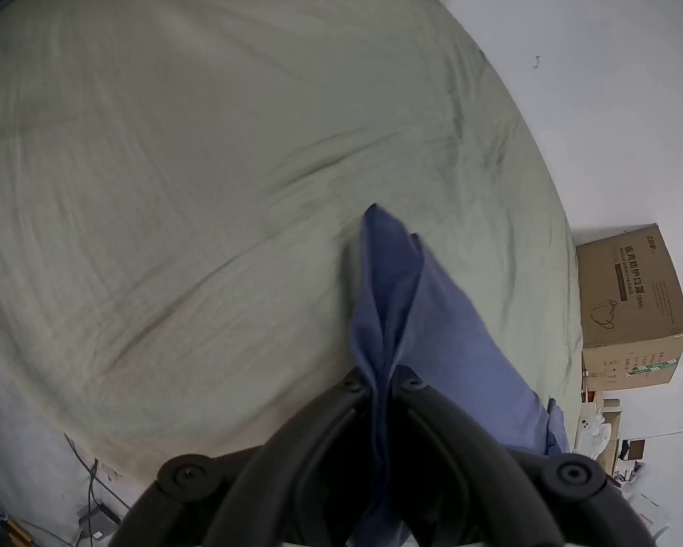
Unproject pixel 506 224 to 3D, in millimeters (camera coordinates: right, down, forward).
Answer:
(220, -64, 305)

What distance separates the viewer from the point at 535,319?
0.33 metres

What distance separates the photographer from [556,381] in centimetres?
38.3

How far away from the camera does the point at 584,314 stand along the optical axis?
78.0cm

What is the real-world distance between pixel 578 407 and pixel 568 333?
0.44m

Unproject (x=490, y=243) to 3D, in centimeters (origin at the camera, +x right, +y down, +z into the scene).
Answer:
(16.1, -3.2, 25.8)

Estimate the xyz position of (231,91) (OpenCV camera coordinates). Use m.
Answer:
(-0.062, -0.093, 0.112)

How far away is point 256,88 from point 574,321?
3.048 ft

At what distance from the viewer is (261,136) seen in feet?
0.40

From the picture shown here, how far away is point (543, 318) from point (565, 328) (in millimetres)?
241

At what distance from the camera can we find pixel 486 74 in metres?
0.51

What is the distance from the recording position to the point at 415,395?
3.18 inches

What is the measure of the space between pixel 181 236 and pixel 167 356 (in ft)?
0.15

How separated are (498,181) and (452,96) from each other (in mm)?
138

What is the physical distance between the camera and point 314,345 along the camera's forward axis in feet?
0.39

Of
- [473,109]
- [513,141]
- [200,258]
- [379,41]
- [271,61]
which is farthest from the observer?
[513,141]

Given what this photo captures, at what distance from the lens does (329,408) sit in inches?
3.11

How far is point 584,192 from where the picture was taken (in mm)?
786

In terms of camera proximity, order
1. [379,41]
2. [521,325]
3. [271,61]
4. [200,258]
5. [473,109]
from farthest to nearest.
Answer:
[473,109] > [521,325] > [379,41] > [271,61] > [200,258]

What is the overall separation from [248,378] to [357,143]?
0.485ft

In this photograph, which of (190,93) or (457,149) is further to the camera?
(457,149)

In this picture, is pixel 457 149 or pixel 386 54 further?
pixel 457 149

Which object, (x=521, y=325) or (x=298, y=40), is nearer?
(x=298, y=40)
